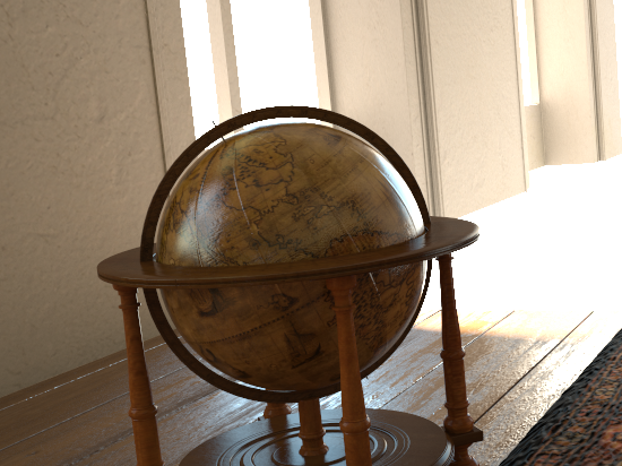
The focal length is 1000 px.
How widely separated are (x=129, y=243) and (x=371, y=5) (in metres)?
5.14

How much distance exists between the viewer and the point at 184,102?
24.1 feet

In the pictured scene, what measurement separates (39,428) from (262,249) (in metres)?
2.53

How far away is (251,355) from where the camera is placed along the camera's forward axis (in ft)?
10.3

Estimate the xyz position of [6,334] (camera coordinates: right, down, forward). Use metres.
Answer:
(-1.68, 0.56, 5.77)

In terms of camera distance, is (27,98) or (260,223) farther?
(27,98)

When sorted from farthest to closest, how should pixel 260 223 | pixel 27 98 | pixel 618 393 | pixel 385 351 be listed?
1. pixel 27 98
2. pixel 618 393
3. pixel 385 351
4. pixel 260 223

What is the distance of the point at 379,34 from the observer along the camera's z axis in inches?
424

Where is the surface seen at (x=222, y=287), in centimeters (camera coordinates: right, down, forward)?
(-26, 16, 305)

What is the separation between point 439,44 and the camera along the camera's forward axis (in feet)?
37.0

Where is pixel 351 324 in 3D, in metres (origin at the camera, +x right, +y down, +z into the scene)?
(0.12, 0.26, 2.92)

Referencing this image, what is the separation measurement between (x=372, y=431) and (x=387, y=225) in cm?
94

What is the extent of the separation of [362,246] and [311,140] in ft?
1.28

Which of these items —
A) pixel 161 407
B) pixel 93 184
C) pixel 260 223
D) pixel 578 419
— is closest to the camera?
pixel 260 223

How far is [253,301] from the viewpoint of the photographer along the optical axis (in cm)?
303

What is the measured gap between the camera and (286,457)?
3496 mm

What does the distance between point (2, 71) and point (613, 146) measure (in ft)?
48.7

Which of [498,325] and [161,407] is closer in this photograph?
[161,407]

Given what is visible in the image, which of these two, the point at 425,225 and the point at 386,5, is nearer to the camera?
the point at 425,225

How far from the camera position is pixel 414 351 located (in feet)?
18.8

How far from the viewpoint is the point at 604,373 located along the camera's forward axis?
15.6 feet

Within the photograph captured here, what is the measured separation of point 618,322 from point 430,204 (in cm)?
539

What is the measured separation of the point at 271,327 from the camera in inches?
120
